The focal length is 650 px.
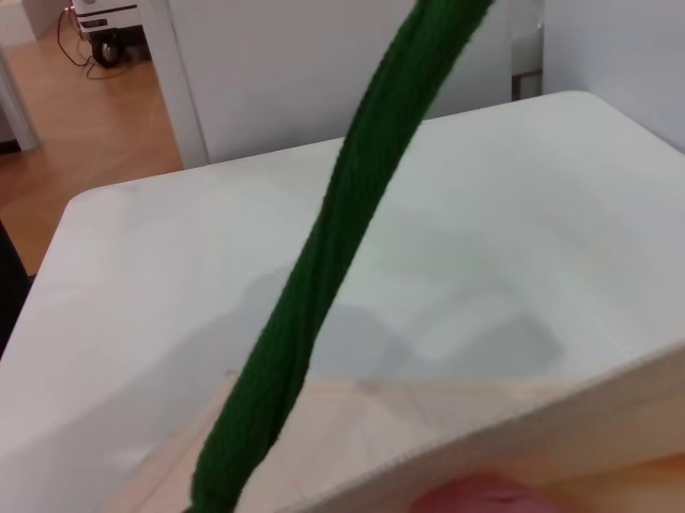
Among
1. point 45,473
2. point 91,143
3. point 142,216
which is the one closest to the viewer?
point 45,473

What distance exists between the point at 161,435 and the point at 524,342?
0.235 meters

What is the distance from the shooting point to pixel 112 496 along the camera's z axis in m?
0.370

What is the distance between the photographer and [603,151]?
0.605 meters

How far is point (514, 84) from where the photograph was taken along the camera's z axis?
83.0cm

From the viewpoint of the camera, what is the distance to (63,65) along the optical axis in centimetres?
358.6

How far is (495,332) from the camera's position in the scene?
42.8 centimetres

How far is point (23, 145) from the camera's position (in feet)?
8.787

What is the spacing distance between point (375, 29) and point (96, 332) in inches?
17.08

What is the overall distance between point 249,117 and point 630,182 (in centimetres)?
39.9

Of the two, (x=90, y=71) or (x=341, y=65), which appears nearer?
(x=341, y=65)

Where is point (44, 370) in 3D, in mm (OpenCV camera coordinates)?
(-216, 80, 464)

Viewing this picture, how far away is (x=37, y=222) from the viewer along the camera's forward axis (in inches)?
83.61

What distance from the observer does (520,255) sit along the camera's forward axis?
1.613 feet

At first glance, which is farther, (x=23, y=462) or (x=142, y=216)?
(x=142, y=216)

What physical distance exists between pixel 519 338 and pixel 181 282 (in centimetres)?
27.4

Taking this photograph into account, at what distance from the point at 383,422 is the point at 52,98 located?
10.626 feet

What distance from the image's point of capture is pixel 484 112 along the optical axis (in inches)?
28.13

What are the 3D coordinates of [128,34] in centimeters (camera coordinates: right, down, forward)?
(-112.8, -114.4, 334.3)

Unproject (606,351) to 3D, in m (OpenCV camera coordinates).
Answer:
(0.158, 0.057, 0.402)

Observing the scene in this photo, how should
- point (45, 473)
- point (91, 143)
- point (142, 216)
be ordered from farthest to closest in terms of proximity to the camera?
point (91, 143)
point (142, 216)
point (45, 473)

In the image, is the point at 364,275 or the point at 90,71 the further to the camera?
the point at 90,71

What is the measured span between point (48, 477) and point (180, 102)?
1.412 feet
